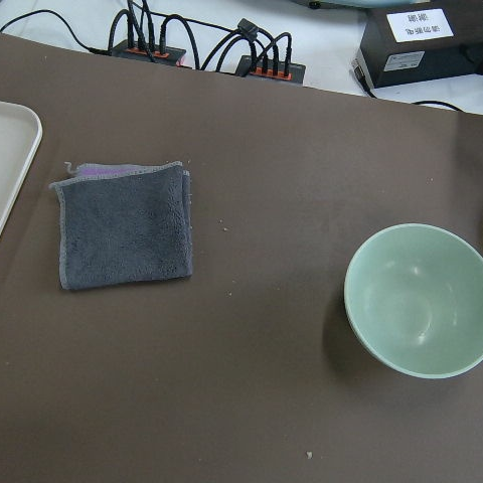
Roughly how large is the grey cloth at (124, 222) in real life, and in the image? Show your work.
Real span ≈ 12.4 cm
Endpoints: (61, 229), (189, 216)
Span in pixels = √((189 − 61)² + (229 − 216)²) = 129 px
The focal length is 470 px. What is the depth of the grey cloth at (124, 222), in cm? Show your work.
Depth = focal length × real span / span in pixels = 470 × 12.4 / 129 = 45.2 cm
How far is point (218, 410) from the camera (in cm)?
40.8
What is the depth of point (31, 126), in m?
0.500
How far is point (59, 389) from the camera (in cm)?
40.9
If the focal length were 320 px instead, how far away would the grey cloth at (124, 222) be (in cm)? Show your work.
Depth = focal length × real span / span in pixels = 320 × 12.4 / 129 = 30.8 cm
